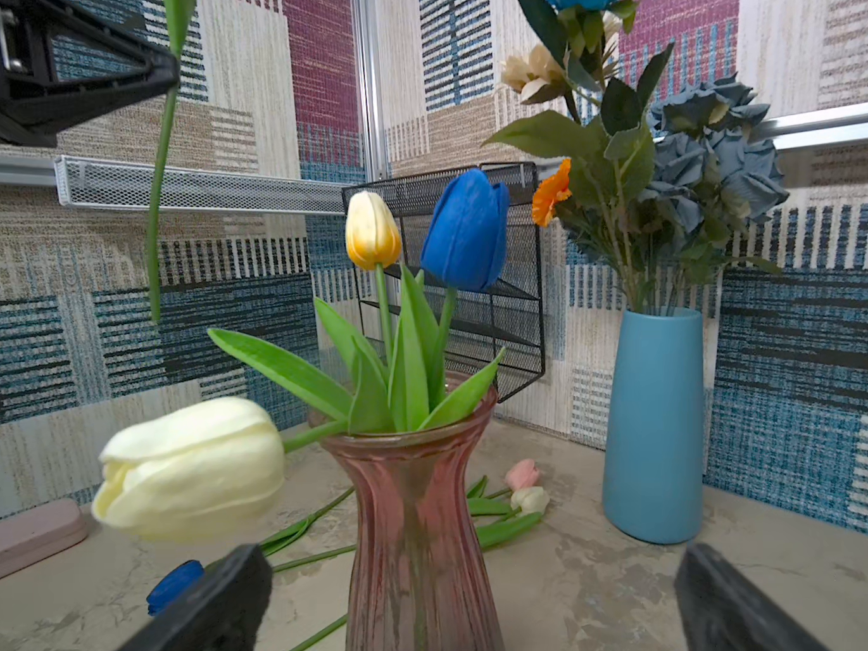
A scan reads the image's pixels row by row starting from the bottom. Which does it reach first, the yellow tulip at 371,233 or the blue vase at 654,431? Answer: the blue vase
If you ran np.flipud on the photo, which side would the blue vase at 654,431 appear on, right or left? Answer: right
By the rule that equal-sized things look smaller with distance, which of two equal-sized objects at these positions would seem smallest, the pink tulip at 523,473 or the yellow tulip at 371,233? Answer: the pink tulip
If horizontal pixel positions are counted from the image's left edge, is the yellow tulip at 371,233's value larger or smaller than the gripper's? Answer: smaller
Which direction, right or left as seen in the image, should the pink tulip at 523,473 be nudged to get it farther from the blue vase at 654,431? Answer: left
If the yellow tulip at 371,233 slid into the pink tulip at 523,473, which way would the pink tulip at 523,473 get knocked from the camera's view, right or left? Answer: right
